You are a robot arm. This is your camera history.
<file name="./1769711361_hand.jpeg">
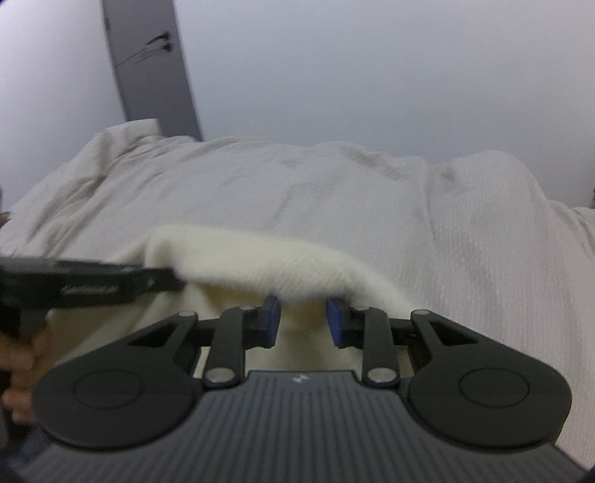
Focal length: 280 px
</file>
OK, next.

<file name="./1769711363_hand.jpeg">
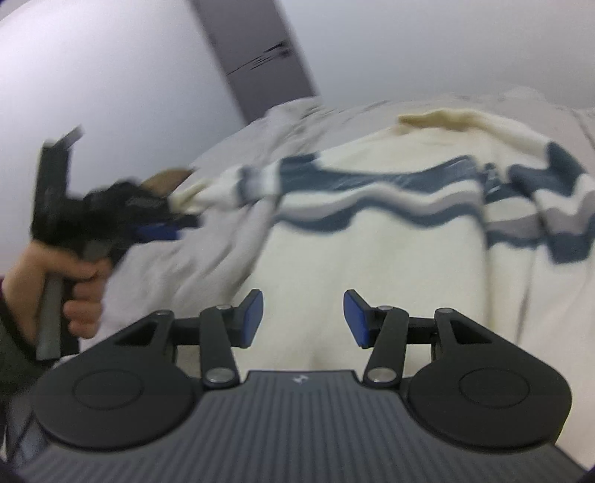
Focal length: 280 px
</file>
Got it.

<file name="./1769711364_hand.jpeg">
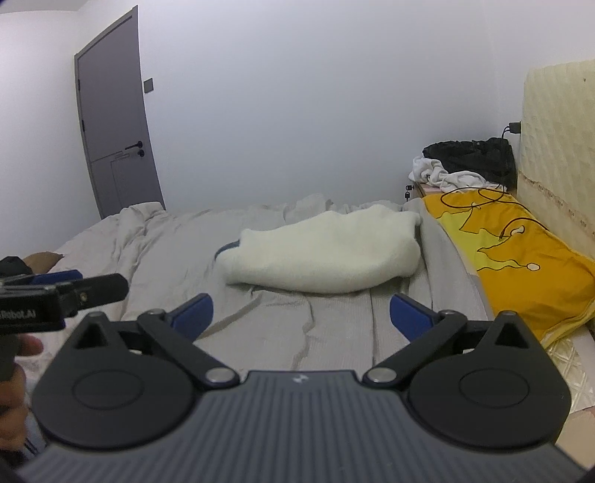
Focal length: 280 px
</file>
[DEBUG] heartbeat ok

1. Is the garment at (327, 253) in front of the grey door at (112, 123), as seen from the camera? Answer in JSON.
{"result": true}
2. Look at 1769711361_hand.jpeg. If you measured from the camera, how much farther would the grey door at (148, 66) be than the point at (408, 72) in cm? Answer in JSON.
{"result_cm": 61.1}
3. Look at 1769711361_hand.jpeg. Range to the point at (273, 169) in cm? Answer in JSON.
{"result_cm": 45.8}
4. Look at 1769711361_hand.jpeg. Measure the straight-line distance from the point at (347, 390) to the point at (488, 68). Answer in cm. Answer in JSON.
{"result_cm": 80.0}
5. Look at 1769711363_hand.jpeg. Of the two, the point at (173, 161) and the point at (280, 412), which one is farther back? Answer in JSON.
{"result": "point at (173, 161)"}
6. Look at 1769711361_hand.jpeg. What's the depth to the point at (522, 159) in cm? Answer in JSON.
{"result_cm": 58.0}
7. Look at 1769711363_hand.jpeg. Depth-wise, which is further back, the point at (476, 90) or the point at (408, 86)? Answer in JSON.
{"result": "point at (408, 86)"}
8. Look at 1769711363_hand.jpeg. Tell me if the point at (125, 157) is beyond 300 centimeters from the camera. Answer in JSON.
{"result": false}
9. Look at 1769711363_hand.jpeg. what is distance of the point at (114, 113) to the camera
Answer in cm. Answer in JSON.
{"result_cm": 158.4}
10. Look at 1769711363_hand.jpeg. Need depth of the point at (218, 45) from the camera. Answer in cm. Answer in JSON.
{"result_cm": 185.9}
